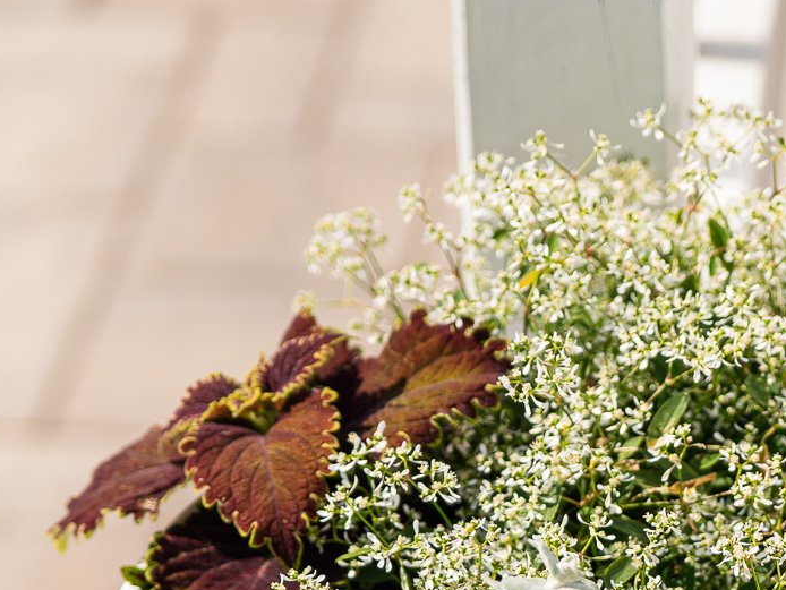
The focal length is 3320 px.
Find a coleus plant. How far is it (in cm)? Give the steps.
Location: (271, 465)
Endpoints: (145, 575), (459, 323)
Size in pixels = √((459 - 145)² + (575 - 323)²) = 403 px
Real size ≈ 15.1 cm
Distance = focal length · real size / size in pixels = 3320 · 15.1 / 403 = 124.4 cm
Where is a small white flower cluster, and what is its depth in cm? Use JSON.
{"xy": [748, 415], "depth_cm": 129.2}
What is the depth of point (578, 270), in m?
1.278
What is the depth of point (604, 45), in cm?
146.1
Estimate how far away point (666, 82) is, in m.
1.477
